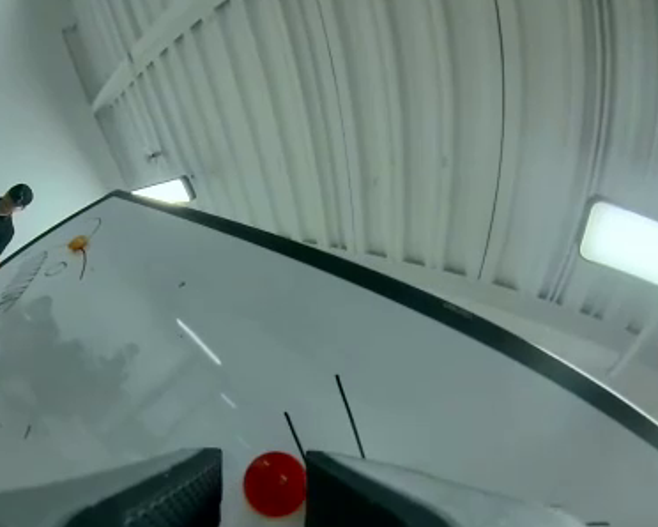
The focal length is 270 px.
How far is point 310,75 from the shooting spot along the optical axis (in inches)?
53.02

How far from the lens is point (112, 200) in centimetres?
37.9

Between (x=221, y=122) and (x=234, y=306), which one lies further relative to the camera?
(x=221, y=122)

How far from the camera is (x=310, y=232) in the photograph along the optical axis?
196.6cm

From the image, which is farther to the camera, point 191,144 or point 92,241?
point 191,144

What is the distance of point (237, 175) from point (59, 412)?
7.129ft

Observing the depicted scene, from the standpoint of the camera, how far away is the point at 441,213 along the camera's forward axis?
1.402 metres

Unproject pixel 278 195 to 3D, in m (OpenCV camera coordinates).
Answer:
(-0.352, -0.503, 1.937)

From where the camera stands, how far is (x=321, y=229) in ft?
6.233

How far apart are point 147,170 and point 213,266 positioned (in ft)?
11.162

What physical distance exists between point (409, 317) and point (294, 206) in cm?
181.2

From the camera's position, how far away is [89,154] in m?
2.450

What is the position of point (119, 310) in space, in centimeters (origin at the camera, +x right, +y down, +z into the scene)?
(-17.4, 3.4, 17.6)

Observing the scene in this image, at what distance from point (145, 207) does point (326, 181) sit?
1.422 metres

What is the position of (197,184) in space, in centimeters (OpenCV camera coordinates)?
(-123.1, -80.8, 238.0)

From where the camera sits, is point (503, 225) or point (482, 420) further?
point (503, 225)

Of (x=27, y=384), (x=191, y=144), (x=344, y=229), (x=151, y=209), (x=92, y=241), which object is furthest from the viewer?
(x=191, y=144)

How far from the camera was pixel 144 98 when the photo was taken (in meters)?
2.049

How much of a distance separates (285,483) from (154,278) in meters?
0.203

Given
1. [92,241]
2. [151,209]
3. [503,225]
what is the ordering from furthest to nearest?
[503,225] → [151,209] → [92,241]

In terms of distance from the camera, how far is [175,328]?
0.544 feet

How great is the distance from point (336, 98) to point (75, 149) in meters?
3.221

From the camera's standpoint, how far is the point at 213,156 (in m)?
2.062
